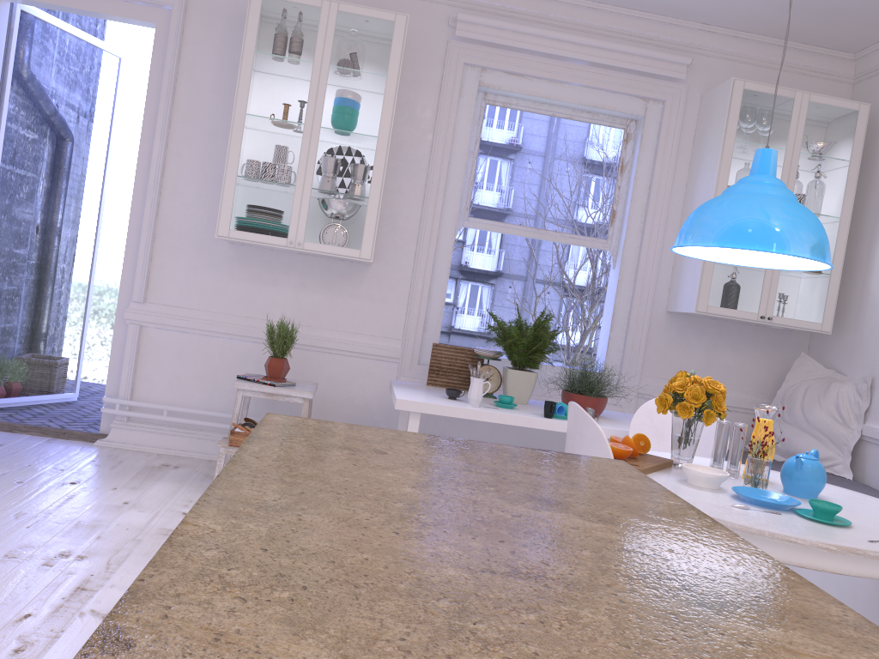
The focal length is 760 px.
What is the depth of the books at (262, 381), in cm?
394.8
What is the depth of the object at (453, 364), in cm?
419.4
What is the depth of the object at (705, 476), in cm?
243.3
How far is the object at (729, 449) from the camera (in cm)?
269.3
